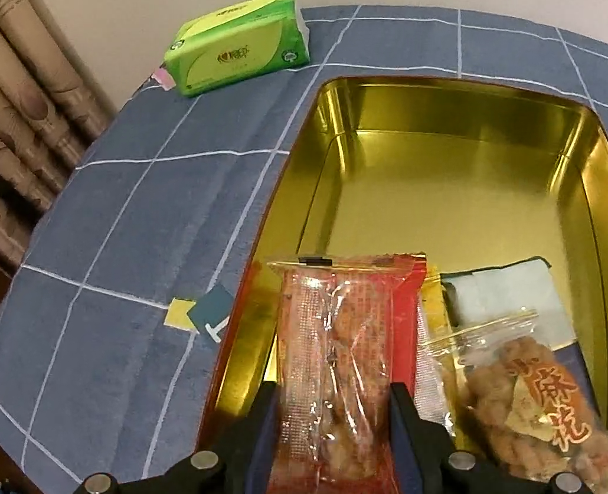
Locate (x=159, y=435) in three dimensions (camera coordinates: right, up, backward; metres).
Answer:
(-0.080, -0.097, -0.163)

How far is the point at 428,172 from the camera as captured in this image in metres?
0.214

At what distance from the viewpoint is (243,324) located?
141 millimetres

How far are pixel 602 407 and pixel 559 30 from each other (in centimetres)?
42.3

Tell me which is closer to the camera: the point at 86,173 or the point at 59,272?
the point at 59,272

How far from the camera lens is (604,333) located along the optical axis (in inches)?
5.31

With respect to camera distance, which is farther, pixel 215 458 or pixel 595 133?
pixel 595 133

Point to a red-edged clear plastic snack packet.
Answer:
[339, 389]

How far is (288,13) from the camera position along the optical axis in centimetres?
28.0

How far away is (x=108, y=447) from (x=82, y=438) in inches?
0.99

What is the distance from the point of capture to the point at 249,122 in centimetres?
28.7

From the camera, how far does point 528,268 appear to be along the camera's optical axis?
0.149 meters

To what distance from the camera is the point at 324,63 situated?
12.43 inches

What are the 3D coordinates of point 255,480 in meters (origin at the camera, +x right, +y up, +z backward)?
(-0.013, -0.055, -0.073)

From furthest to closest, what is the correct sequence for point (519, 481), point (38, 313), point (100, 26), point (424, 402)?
point (100, 26) > point (38, 313) > point (424, 402) > point (519, 481)

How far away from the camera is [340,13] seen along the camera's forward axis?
0.390 m

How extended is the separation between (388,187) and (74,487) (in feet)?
0.903

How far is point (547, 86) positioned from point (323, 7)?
31.0 centimetres
